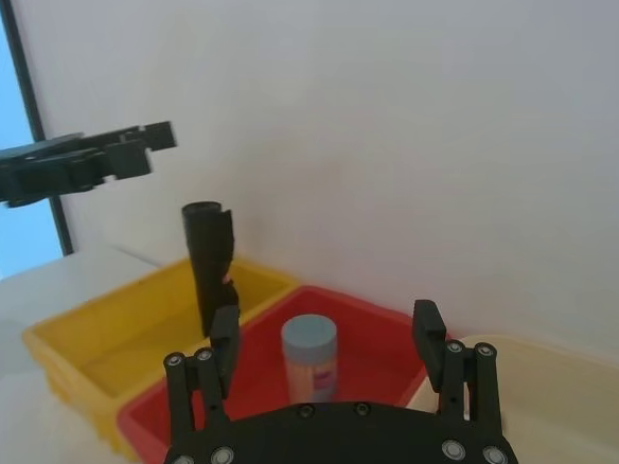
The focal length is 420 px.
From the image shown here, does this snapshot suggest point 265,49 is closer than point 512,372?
No

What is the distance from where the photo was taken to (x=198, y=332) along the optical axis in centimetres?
49.3

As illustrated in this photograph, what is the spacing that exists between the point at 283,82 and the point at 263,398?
0.31 metres

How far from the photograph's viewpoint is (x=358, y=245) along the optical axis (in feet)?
1.44

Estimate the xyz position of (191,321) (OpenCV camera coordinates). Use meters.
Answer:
(-0.145, 0.110, 0.512)

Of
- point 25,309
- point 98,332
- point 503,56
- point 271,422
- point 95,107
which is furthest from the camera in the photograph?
point 95,107

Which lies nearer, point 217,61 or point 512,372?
point 512,372

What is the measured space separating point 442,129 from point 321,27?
0.14 m

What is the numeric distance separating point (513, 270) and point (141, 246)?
1.902ft

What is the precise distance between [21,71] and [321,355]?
75.1cm

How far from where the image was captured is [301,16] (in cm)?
37.7

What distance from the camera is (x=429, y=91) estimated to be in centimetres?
33.6

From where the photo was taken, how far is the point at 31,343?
1.365ft

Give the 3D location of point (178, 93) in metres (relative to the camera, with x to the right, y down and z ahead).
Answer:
(-0.159, -0.169, 0.502)

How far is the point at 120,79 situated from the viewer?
0.57m

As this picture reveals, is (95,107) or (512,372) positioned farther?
(95,107)

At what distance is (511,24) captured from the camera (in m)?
0.28

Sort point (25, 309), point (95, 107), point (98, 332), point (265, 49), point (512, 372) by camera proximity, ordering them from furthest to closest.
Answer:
1. point (95, 107)
2. point (25, 309)
3. point (98, 332)
4. point (265, 49)
5. point (512, 372)

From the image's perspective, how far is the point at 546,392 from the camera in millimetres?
344

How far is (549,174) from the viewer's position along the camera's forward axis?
305 millimetres

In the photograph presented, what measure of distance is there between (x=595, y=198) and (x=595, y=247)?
3.8 centimetres

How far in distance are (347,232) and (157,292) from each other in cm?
24.8

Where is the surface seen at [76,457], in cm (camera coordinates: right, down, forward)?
(-20.0, 19.4, 35.8)
